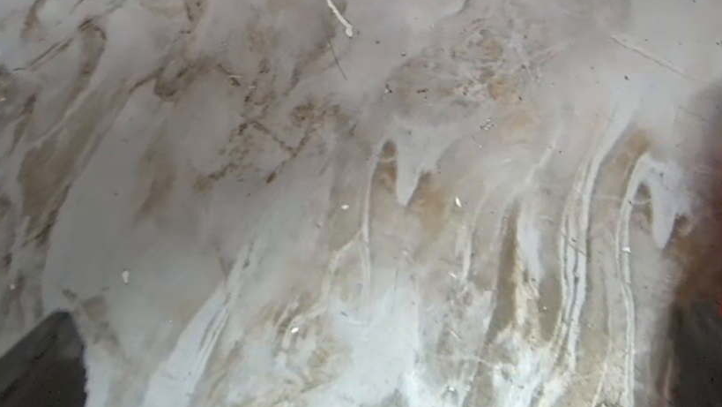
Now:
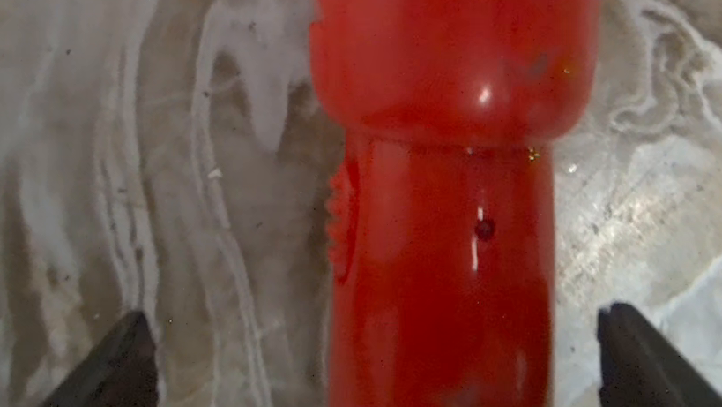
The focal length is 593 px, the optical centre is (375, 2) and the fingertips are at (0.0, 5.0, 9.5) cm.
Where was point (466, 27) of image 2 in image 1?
out of view
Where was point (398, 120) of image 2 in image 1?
out of view
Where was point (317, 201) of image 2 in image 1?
[679, 285]
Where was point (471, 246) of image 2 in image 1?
out of view
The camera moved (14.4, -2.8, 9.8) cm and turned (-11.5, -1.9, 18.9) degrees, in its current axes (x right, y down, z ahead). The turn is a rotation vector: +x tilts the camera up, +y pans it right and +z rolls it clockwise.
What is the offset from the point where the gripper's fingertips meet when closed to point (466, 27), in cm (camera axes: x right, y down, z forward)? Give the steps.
In image 1: out of view, so can't triangulate
Depth by eye ≈ 7.8 cm
Right of the camera = (x - centre x) * depth / focal length = (466 - 375) * 7.8 / 593 = 1.2 cm
Down from the camera = (y - centre y) * depth / focal length = (27 - 2) * 7.8 / 593 = 0.3 cm
Offset = (right, down, depth) - fingertips = (1.2, 0.3, 7.8) - (0.0, 5.0, 9.5) = (1.2, -4.7, -1.7) cm
Would the fingertips close on that exact spot? no
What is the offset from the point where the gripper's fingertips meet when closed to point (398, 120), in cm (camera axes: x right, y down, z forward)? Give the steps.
In image 1: out of view, so can't triangulate
Depth by eye ≈ 8.1 cm
Right of the camera = (x - centre x) * depth / focal length = (398 - 375) * 8.1 / 593 = 0.3 cm
Down from the camera = (y - centre y) * depth / focal length = (120 - 2) * 8.1 / 593 = 1.6 cm
Offset = (right, down, depth) - fingertips = (0.3, 1.6, 8.1) - (0.0, 5.0, 9.5) = (0.3, -3.4, -1.4) cm
Would the fingertips close on that exact spot? no
